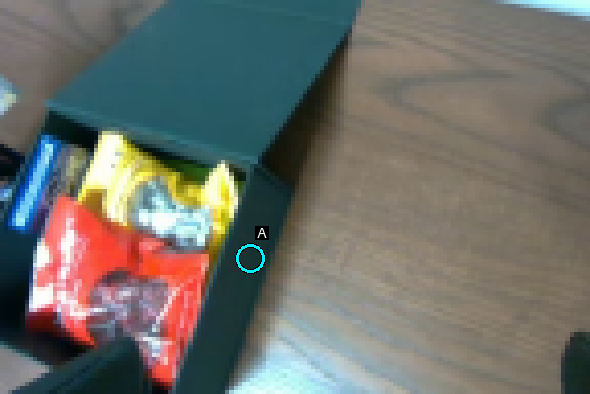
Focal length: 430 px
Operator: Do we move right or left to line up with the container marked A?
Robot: left
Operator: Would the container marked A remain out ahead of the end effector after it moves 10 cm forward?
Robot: yep
